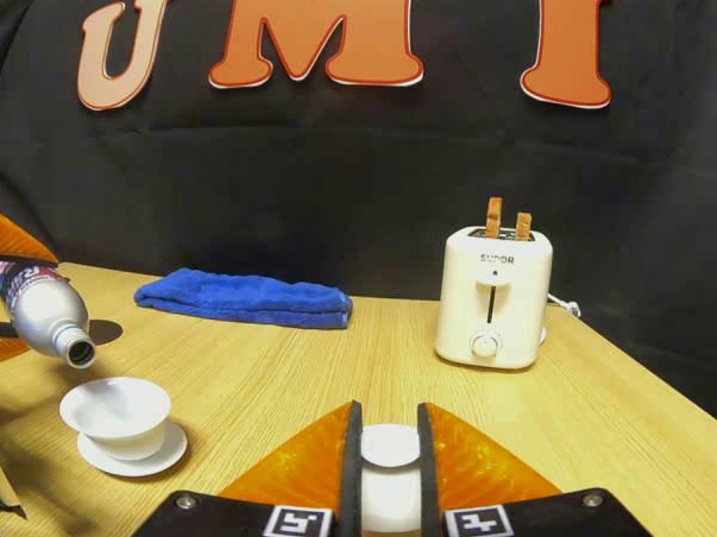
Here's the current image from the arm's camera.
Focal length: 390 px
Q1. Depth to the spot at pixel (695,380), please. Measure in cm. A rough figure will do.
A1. Maybe 47 centimeters.

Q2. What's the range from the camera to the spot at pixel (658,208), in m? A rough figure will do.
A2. About 0.50 meters from the camera.

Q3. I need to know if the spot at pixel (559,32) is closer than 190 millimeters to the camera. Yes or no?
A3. no

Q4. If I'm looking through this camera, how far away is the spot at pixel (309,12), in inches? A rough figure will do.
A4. That's 20 inches.

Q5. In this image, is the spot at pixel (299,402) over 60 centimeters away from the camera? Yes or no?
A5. no

